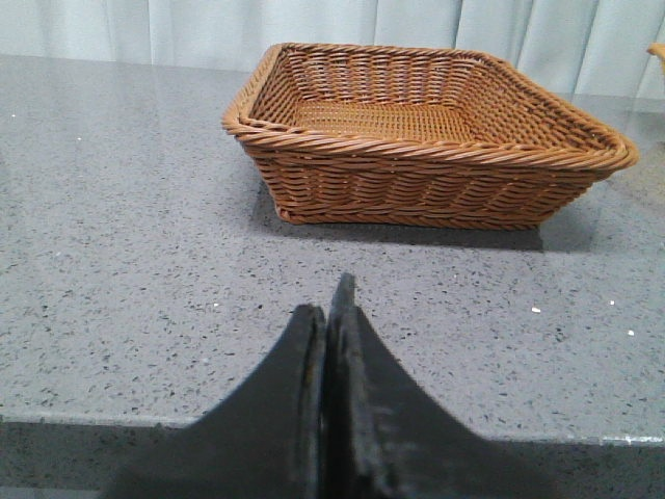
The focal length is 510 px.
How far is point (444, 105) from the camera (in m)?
0.571
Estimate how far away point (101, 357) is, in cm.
21.0
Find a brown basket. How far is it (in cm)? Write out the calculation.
Position in the image: (405, 161)
Endpoints: (227, 131), (630, 142)
Apparent size = √((630 - 227)² + (142 - 131)²) = 403 px
Physical size ≈ 23.2 cm
Depth = focal length × physical size / apparent size = 510 × 23.2 / 403 = 29.4 cm
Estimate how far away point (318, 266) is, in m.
0.281
